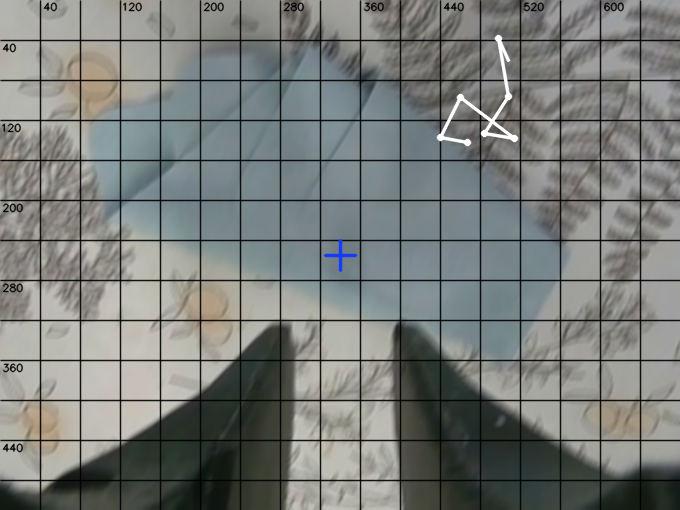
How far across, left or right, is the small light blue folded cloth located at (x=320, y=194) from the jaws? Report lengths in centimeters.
0.4 cm to the left
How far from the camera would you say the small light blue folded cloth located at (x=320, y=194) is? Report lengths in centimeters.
17.3 cm
